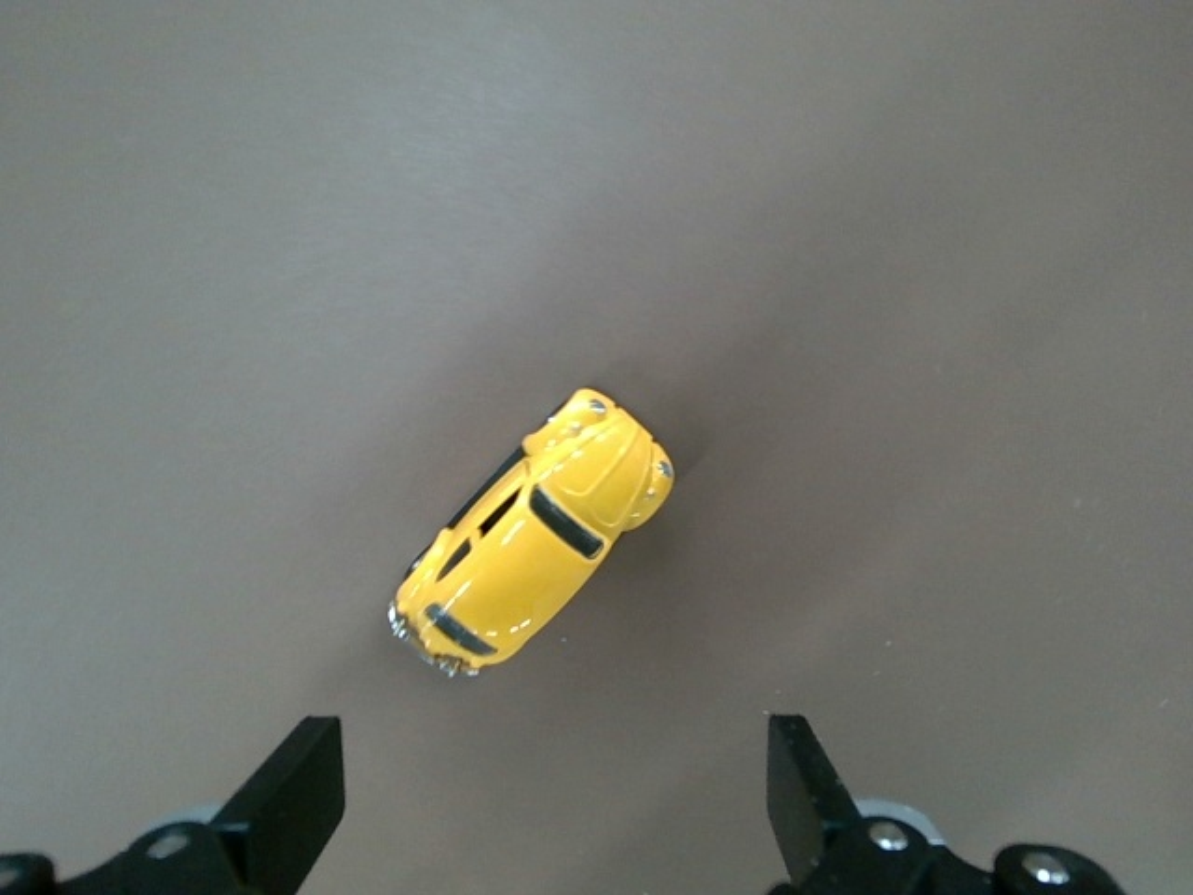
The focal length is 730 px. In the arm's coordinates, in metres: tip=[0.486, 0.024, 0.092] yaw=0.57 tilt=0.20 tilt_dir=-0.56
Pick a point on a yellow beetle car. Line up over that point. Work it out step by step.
Yellow beetle car: at (532, 536)
Spot straight below the gripper: (551, 598)
Gap right in the image ~ -0.005 m
Gap up in the image ~ 0.021 m
Image right, in the arm's axes = (cos(yaw), sin(yaw)) = (cos(0.57), sin(0.57)) = (0.842, 0.540)
Image up, in the arm's axes = (-sin(yaw), cos(yaw)) = (-0.540, 0.842)
Move = gap right * image right + gap up * image up = -0.005 * (0.842, 0.540) + 0.021 * (-0.540, 0.842) = (-0.016, 0.015) m
Goal = tip + move = (0.486, 0.024) + (-0.016, 0.015) = (0.470, 0.039) m
Length of the move = sqrt((-0.016)**2 + 0.015**2) = 0.022 m
Lined up before the move (within 0.02 m)? 0.022 >= 0.02, so no
